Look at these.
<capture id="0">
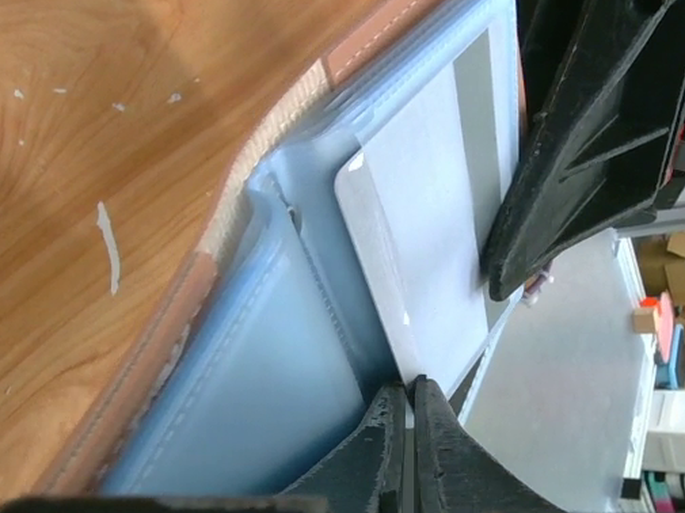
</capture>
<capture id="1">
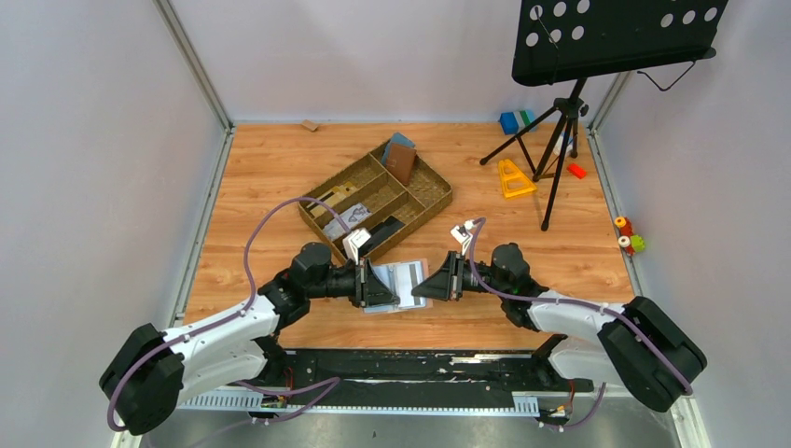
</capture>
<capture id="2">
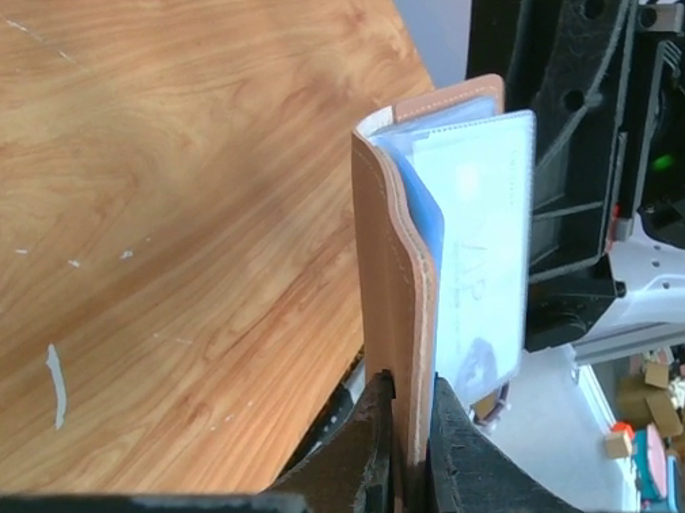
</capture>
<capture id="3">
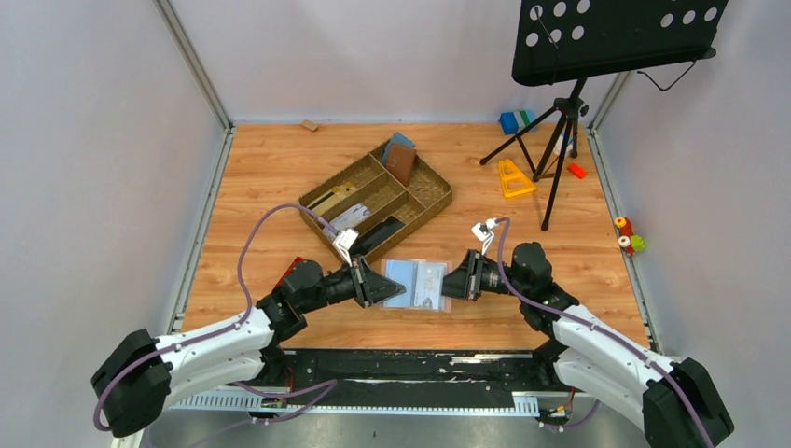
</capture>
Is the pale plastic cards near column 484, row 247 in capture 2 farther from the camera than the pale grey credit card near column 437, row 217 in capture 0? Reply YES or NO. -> YES
